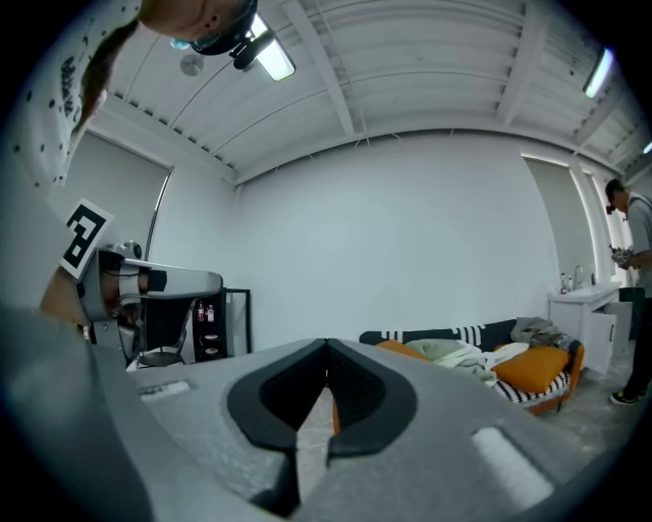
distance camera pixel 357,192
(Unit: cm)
~148.3 centimetres
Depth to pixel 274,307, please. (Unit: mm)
~1607 millimetres
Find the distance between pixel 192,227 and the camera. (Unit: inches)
~60.0 inches
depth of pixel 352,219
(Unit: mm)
~1452 millimetres
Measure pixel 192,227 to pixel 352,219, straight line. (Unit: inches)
~76.0 inches
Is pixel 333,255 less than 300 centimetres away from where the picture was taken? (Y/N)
Y
